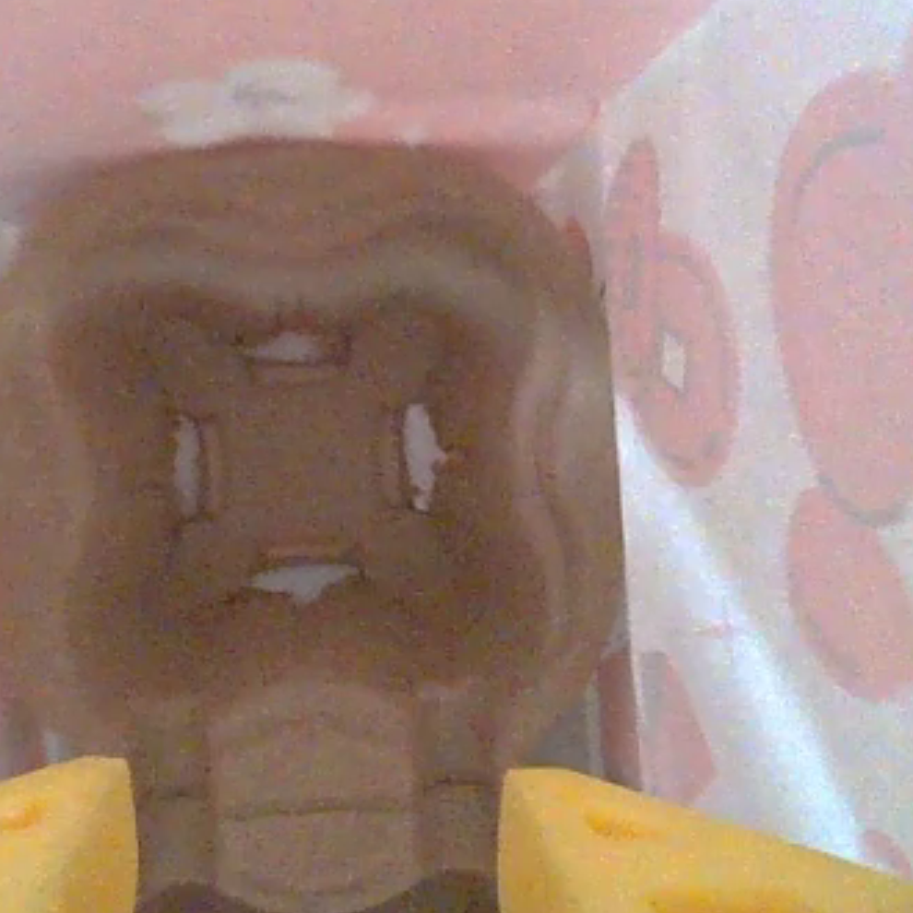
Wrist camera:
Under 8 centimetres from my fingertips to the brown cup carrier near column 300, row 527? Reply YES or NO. NO
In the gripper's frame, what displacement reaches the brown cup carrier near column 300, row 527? left by 0.4 centimetres, down by 4.6 centimetres, forward by 12.2 centimetres
